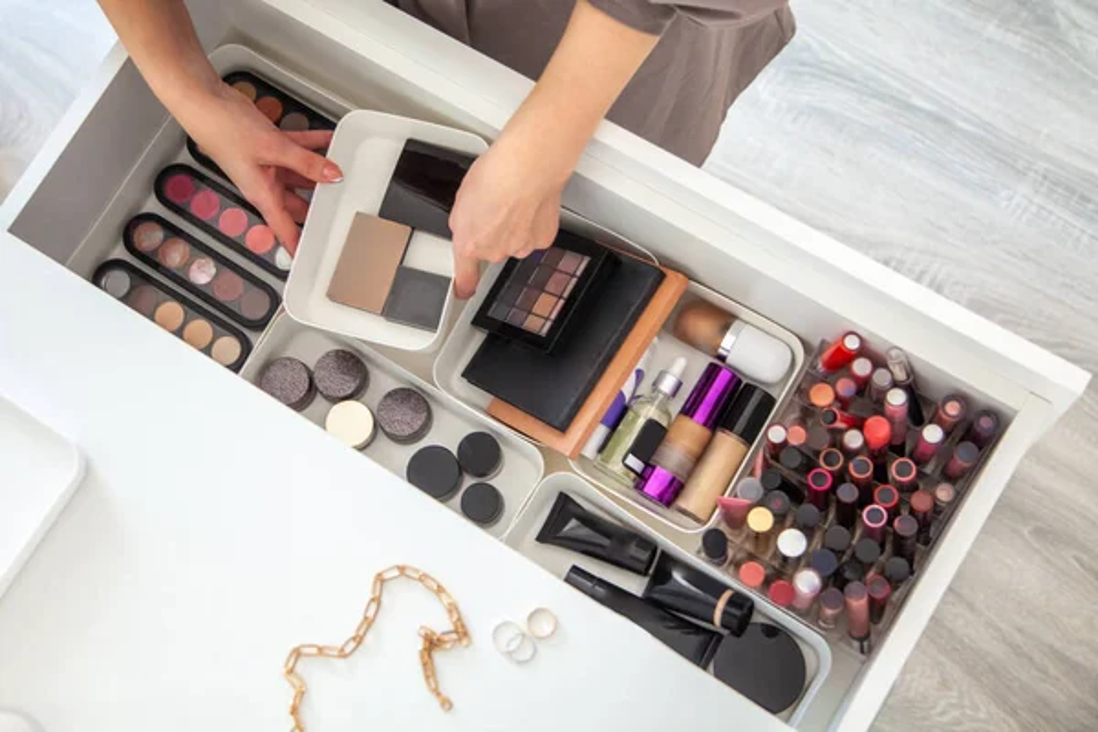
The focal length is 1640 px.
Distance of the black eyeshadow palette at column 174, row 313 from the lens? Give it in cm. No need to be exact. 132 centimeters
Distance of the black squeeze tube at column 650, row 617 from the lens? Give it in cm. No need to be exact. 125 centimeters
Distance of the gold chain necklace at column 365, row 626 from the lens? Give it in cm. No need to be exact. 111 centimeters
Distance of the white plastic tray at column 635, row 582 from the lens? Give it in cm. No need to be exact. 127 centimeters
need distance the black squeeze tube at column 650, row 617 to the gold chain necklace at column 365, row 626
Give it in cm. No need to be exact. 24 centimeters
